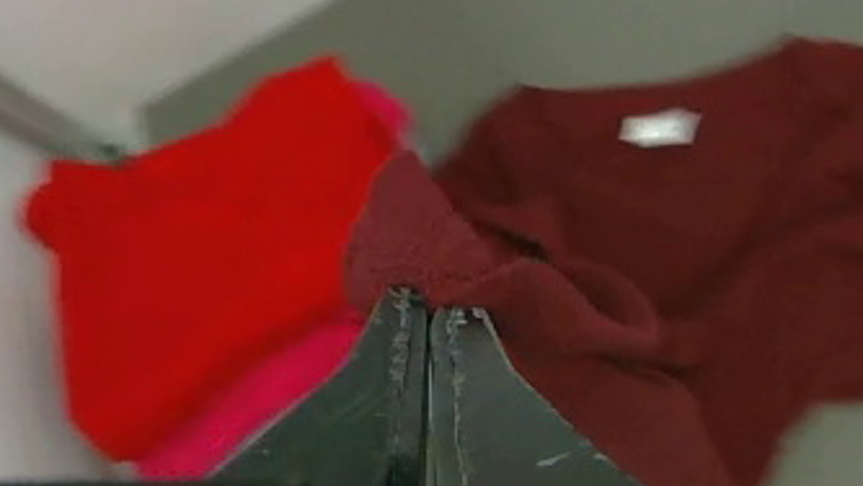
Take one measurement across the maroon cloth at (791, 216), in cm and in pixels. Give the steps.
Real span ~ 22.1 cm
Opposite edges: (791, 42), (791, 422)
Apparent span = 422 - 42 = 380 px
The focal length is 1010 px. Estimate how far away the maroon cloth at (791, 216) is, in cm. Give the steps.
Depth = focal length * real span / apparent span = 1010 * 22.1 / 380 = 58.7 cm
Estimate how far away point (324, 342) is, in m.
0.55
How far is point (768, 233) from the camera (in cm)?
55.9
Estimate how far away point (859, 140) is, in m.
0.55
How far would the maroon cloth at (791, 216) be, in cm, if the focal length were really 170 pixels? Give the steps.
Depth = focal length * real span / apparent span = 170 * 22.1 / 380 = 9.9 cm
